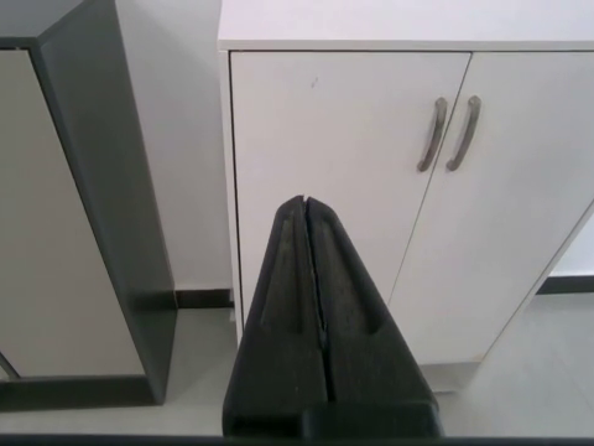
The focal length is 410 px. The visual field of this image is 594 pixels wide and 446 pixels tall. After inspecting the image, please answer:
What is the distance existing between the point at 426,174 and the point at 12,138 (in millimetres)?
479

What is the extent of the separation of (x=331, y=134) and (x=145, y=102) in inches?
15.47

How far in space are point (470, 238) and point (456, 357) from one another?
1.123 ft

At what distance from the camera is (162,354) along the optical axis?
2.774 ft

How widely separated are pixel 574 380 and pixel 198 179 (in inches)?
38.40

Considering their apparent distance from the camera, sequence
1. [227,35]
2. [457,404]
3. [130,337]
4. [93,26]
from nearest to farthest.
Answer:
[227,35]
[93,26]
[130,337]
[457,404]

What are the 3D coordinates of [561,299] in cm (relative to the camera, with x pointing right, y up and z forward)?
(71.0, -20.6, 111.3)

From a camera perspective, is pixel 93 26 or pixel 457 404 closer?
pixel 93 26

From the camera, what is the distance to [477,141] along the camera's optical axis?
486 mm

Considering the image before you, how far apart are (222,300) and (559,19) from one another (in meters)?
0.865

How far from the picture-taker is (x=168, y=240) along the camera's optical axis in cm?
89.1

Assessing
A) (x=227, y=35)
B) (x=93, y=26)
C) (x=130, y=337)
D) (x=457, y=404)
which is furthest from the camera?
(x=457, y=404)

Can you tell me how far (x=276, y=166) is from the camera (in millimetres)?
474

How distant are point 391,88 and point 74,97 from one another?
0.352 meters

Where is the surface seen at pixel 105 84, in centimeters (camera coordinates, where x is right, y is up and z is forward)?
(-26.4, 19.0, 53.7)

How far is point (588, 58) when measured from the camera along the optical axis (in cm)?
43.4

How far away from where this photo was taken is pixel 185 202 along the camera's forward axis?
2.715ft

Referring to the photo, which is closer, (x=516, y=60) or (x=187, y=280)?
(x=516, y=60)

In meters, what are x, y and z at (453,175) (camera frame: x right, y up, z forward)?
(0.195, 0.059, 0.515)

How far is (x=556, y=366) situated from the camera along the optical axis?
3.226 feet

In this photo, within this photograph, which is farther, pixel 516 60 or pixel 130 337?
pixel 130 337

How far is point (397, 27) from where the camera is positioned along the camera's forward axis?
421 mm

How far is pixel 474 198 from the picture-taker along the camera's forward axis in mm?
545
